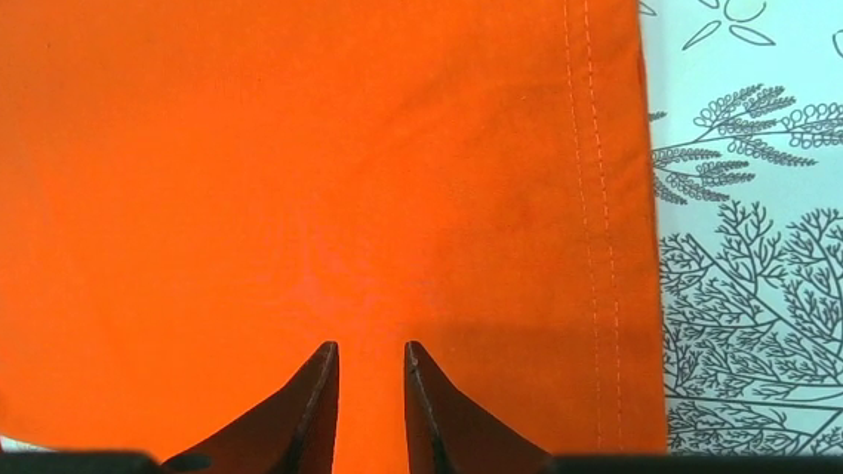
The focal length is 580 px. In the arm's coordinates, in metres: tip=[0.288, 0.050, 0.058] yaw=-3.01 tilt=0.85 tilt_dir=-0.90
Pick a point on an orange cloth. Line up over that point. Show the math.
Orange cloth: pixel (231, 142)
Going straight down, the gripper lands at: (445, 316)
Gap right in the picture: about -0.087 m
Gap up in the picture: about 0.058 m
Picture right, in the arm's axes = (cos(yaw), sin(yaw)) = (cos(-3.01), sin(-3.01)) = (-0.991, -0.131)
Picture up, in the arm's axes = (-sin(yaw), cos(yaw)) = (0.131, -0.991)
Move = gap right * picture right + gap up * picture up = -0.087 * (-0.991, -0.131) + 0.058 * (0.131, -0.991) = (0.094, -0.046) m
Target = tip + move = (0.288, 0.050) + (0.094, -0.046) = (0.382, 0.004) m
Distance to move = sqrt(0.094^2 + (-0.046)^2) = 0.105 m
Lined up before the move (within 0.02 m)? 0.105 >= 0.02, so no
